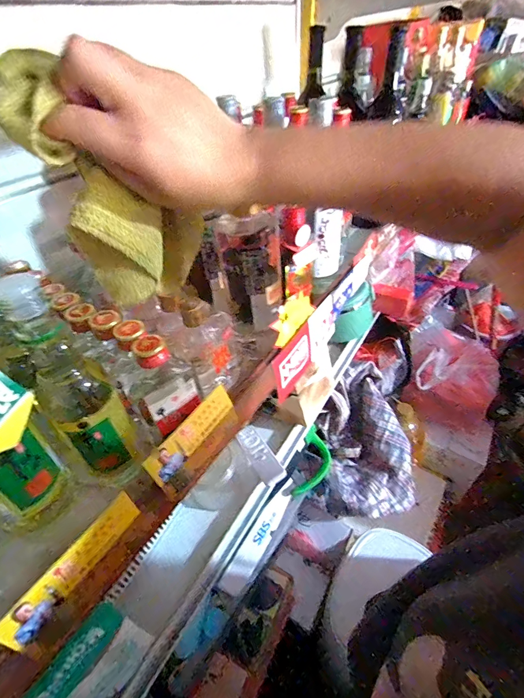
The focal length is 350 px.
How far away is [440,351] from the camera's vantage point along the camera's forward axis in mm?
1099

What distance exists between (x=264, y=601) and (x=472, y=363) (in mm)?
900

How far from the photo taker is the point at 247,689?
0.66m

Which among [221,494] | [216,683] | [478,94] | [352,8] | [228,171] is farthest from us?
[478,94]

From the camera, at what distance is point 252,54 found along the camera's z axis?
716 mm

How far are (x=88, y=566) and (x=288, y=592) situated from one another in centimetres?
66.9

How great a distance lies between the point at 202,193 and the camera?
250mm

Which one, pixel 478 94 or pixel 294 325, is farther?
pixel 478 94

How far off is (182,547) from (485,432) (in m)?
1.00

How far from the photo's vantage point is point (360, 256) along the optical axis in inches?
24.24

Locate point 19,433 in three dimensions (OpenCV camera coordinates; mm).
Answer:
(-158, 55, 230)

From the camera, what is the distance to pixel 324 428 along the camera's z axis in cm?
86.0

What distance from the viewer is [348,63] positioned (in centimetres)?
63.8

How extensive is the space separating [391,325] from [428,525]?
2.072 feet

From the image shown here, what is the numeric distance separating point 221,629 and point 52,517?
584 millimetres

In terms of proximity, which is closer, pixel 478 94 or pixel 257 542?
pixel 257 542

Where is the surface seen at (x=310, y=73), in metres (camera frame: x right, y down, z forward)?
(0.094, -0.532, 0.682)

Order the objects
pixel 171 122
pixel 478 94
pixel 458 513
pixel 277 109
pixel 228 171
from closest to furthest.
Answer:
pixel 171 122, pixel 228 171, pixel 277 109, pixel 458 513, pixel 478 94

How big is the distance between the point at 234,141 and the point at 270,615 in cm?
87.9

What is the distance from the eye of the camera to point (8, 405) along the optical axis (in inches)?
9.22

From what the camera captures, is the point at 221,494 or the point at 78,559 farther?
the point at 221,494

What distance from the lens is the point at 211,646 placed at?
676 mm

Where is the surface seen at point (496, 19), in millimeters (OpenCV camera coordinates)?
(960, -1348, 1445)
